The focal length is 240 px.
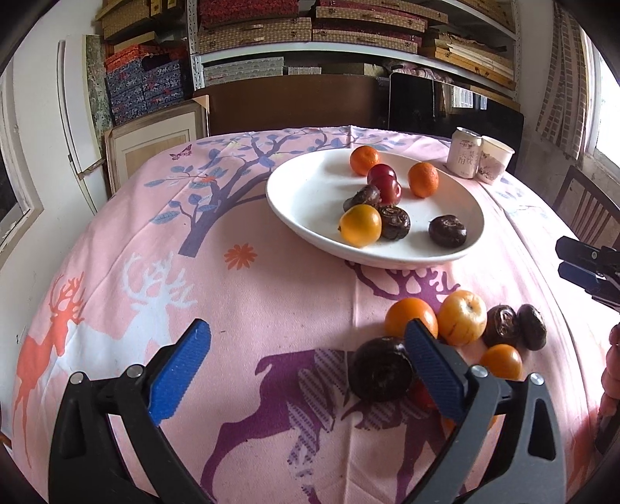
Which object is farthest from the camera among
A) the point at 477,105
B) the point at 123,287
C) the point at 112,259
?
the point at 477,105

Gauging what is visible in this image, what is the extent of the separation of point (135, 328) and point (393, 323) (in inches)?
7.97

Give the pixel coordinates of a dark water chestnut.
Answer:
(382, 368)

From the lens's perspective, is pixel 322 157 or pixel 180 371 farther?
pixel 322 157

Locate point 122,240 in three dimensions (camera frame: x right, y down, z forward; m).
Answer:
(-0.229, -0.018, 0.231)

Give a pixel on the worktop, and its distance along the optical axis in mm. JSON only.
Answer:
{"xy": [271, 302], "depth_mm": 183}

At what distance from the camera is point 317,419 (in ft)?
0.391

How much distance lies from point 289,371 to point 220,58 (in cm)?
124.5

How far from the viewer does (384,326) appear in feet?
0.501

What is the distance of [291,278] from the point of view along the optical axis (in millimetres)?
200

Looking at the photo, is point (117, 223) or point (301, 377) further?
point (117, 223)

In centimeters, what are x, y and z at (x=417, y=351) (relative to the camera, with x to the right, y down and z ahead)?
(5.0, 4.3, 9.3)

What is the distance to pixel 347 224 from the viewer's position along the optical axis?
0.647ft

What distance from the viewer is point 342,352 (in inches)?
6.00

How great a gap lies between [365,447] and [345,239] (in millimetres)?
161

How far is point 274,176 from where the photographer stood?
0.267 metres

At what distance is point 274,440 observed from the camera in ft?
0.356

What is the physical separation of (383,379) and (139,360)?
0.173m

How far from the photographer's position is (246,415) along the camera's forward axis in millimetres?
120
